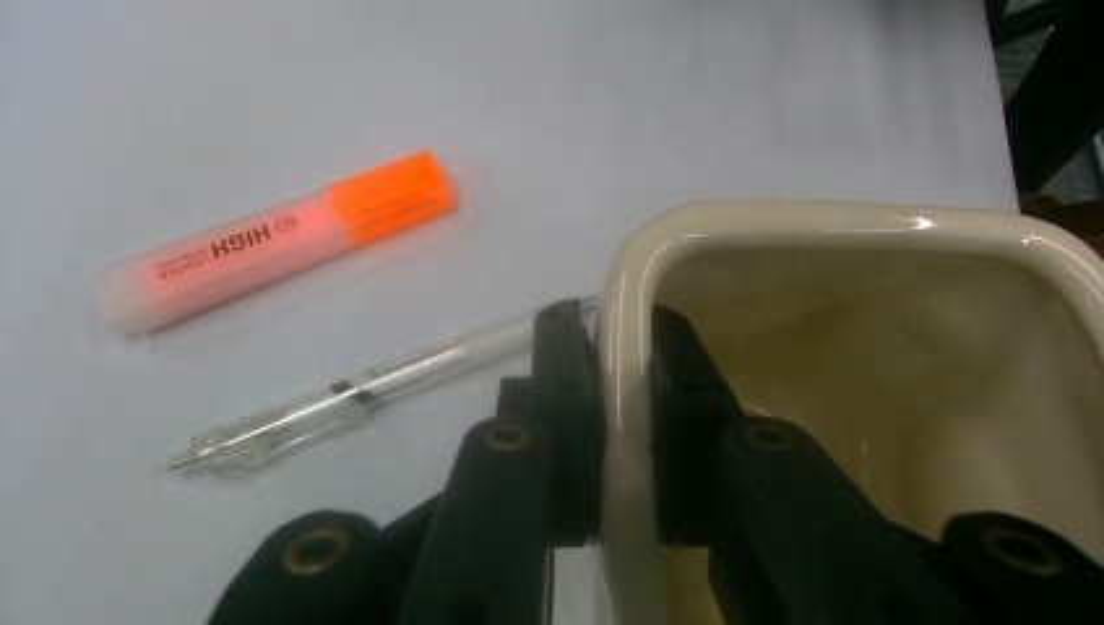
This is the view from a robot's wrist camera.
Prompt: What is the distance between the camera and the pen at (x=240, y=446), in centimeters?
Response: Somewhere near 17.2 cm.

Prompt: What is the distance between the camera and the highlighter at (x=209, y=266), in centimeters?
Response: Somewhere near 18.4 cm.

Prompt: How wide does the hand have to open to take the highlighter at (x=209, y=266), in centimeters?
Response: That'd be about 2.4 cm.

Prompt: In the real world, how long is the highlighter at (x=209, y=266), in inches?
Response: It comes to about 4.8 in.

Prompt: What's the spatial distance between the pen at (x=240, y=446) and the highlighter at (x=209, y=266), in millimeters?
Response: I get 60 mm.

